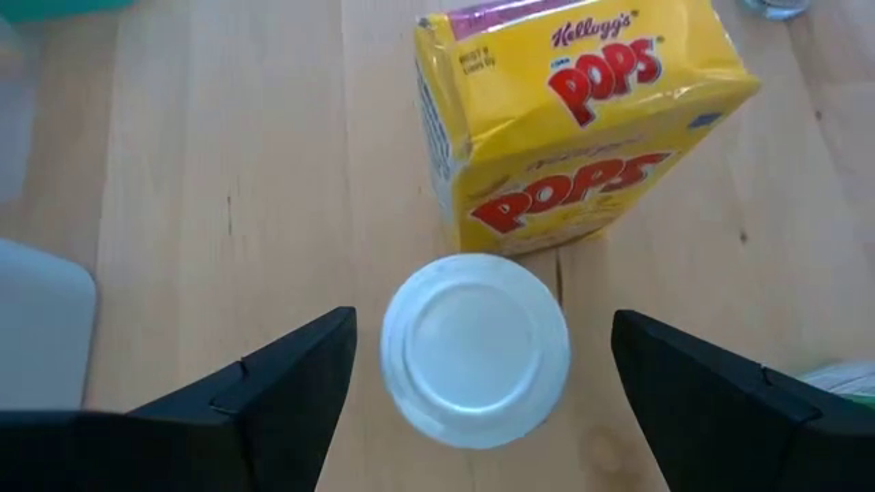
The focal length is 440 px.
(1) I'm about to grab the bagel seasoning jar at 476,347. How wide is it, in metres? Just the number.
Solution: 0.044
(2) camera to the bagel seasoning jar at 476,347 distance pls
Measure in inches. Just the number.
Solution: 4.0
